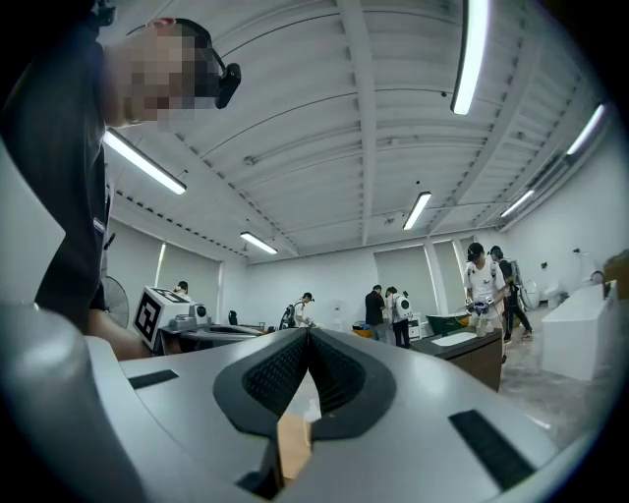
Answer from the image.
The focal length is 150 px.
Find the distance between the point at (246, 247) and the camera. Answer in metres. 3.775
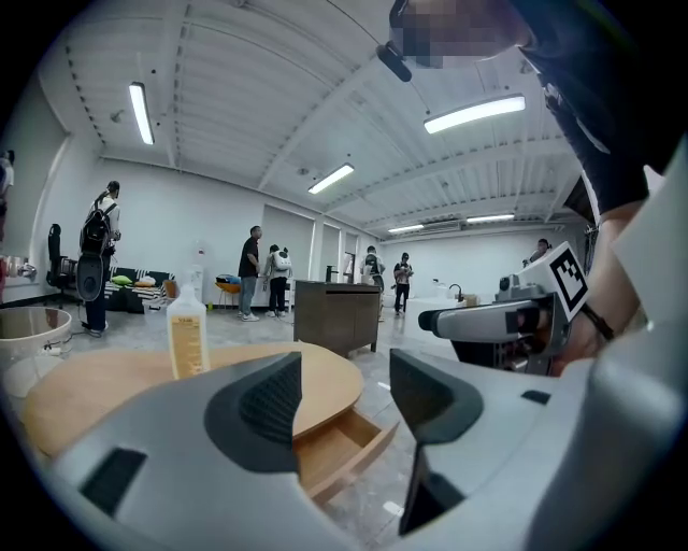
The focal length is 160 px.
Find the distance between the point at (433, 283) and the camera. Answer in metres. 4.749
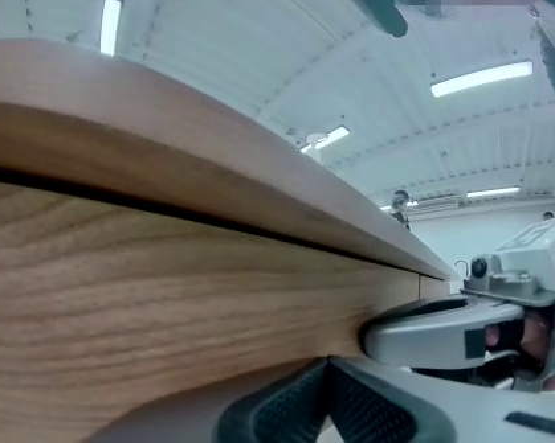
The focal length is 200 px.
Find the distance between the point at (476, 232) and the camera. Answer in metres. 3.450
